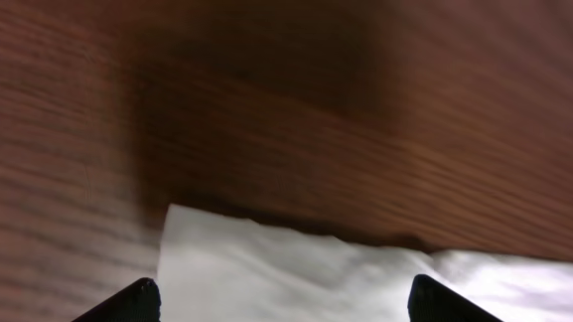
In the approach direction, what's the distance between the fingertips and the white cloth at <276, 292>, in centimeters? 4.7
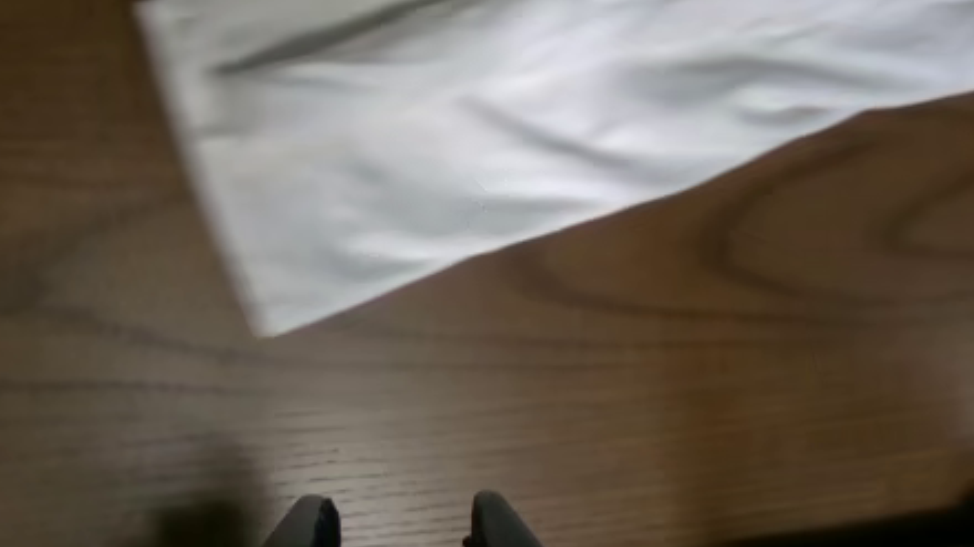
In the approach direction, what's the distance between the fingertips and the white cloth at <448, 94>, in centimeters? 20.8
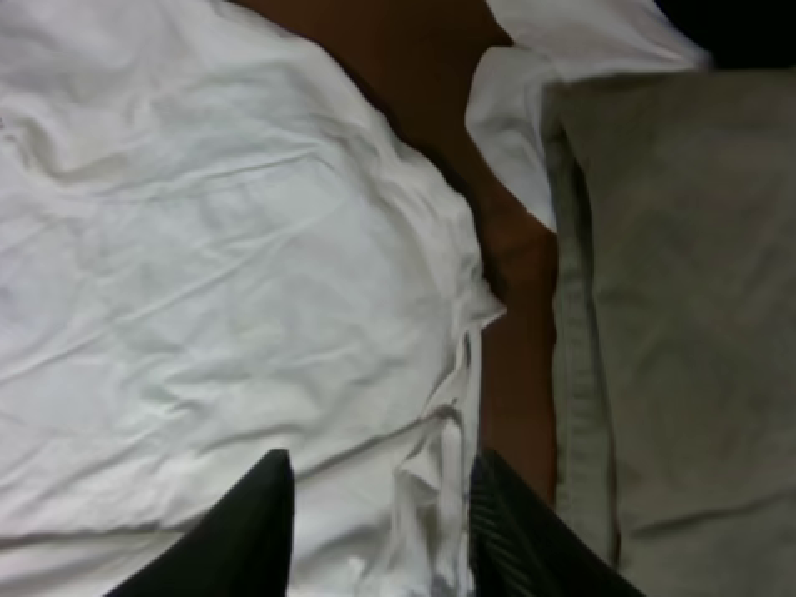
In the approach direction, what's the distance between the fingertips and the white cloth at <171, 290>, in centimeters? 20.3
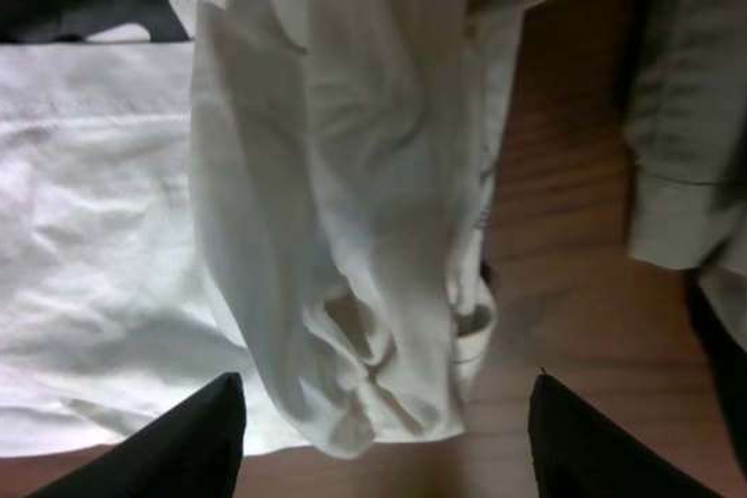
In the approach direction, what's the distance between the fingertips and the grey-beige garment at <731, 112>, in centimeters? 4.5
